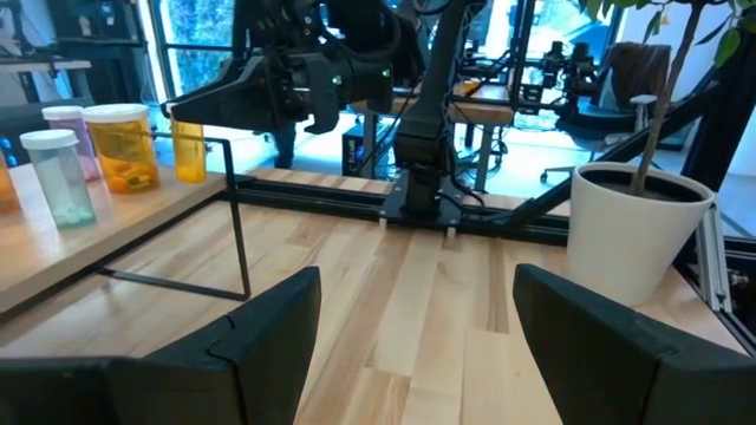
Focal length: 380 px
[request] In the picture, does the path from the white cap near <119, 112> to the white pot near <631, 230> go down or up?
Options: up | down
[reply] down
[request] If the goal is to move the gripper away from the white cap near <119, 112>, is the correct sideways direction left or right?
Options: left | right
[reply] right
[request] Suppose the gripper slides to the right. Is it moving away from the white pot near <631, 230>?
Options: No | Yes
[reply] No
